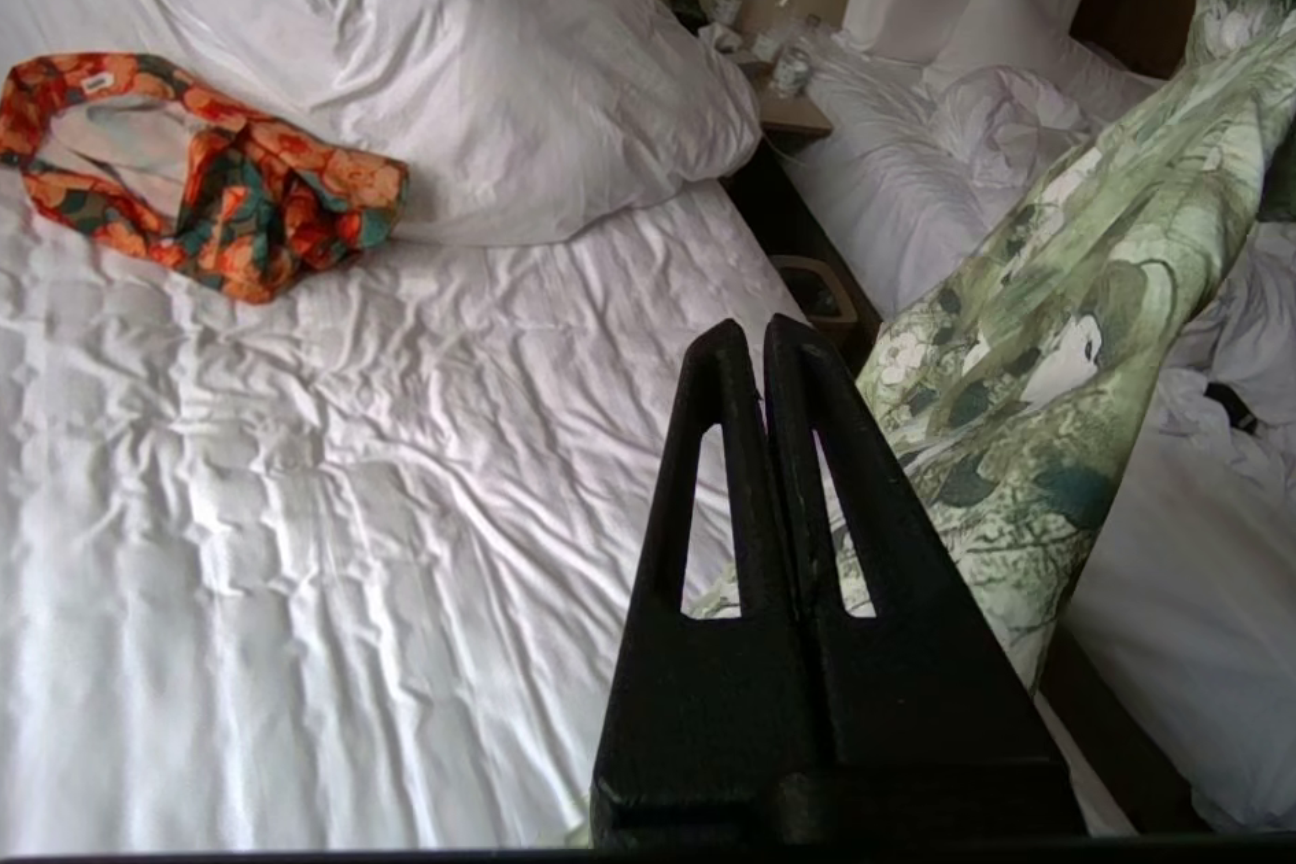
Looking at this picture, how long is the orange patterned garment? About 42.9 centimeters, I think.
I'd like to know the width of the orange patterned garment. Around 20.5 centimeters, I'd say.
Depth-wise, the big white pillows or the orange patterned garment: which comes first? The orange patterned garment, by the look of it.
Tell me the distance from the camera to the bed. Depth: 79.3 centimeters.
